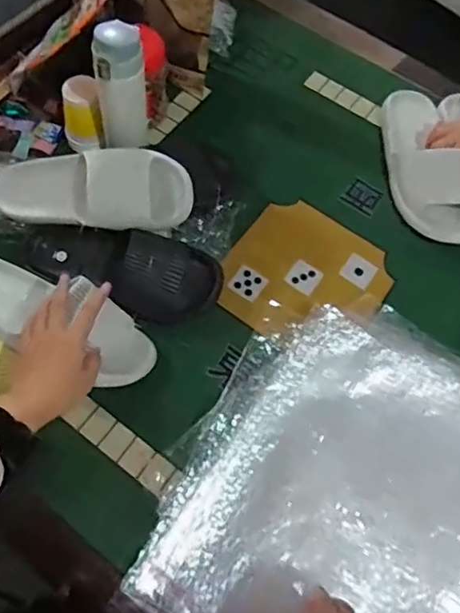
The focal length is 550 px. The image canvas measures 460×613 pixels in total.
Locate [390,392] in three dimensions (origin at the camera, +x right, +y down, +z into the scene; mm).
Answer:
(195, 105, 688)

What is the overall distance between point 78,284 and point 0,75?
0.393 metres

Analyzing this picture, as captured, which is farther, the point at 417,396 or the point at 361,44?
the point at 361,44

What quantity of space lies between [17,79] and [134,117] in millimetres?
225

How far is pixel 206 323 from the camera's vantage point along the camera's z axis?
72.4cm

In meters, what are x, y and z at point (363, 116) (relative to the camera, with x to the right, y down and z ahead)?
(0.217, -0.309, 0.886)

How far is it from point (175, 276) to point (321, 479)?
0.296 metres

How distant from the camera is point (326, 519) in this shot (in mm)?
619

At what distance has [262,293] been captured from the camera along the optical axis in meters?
0.756

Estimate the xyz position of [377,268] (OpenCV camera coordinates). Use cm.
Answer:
(20.6, -5.3, 77.9)

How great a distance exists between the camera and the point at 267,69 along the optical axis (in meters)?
0.905

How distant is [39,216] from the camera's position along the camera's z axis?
0.715 metres

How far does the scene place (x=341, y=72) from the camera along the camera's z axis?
91.4 cm

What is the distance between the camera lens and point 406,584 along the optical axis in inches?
23.94

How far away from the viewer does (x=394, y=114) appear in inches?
33.36

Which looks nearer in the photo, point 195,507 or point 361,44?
point 195,507

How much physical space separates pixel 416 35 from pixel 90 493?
128.3 centimetres

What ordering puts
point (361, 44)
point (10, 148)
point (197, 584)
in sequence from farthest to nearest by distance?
point (361, 44) → point (10, 148) → point (197, 584)

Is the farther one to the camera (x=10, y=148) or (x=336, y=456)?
(x=10, y=148)

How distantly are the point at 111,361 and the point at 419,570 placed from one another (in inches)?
16.06

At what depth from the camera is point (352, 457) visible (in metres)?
0.653

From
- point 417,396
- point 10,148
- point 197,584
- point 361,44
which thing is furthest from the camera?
point 361,44

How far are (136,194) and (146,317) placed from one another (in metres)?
0.155
